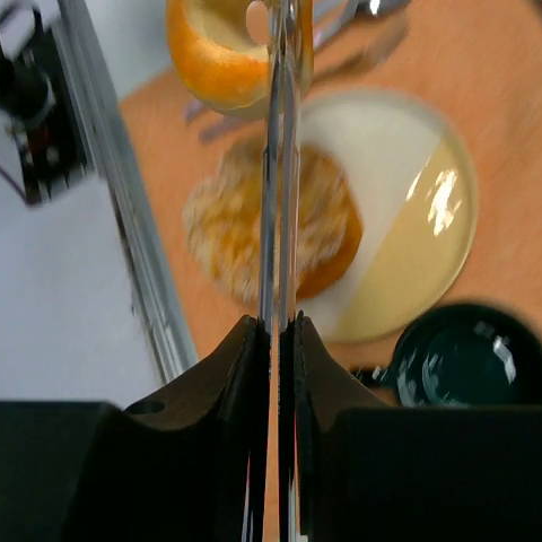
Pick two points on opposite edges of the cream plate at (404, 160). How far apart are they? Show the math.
Physical span: about 19.6 cm
Edge pixels: (387, 332), (389, 93)
Span in the image = sqrt((389 - 387)^2 + (332 - 93)^2) = 239 px
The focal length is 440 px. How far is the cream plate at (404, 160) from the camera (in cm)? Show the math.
Distance = focal length * physical span / span in the image = 440 * 19.6 / 239 = 36.1 cm
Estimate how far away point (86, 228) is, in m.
0.491
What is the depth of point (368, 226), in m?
0.358
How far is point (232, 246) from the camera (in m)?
0.304
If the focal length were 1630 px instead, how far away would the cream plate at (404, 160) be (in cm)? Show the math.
Distance = focal length * physical span / span in the image = 1630 * 19.6 / 239 = 133.7 cm
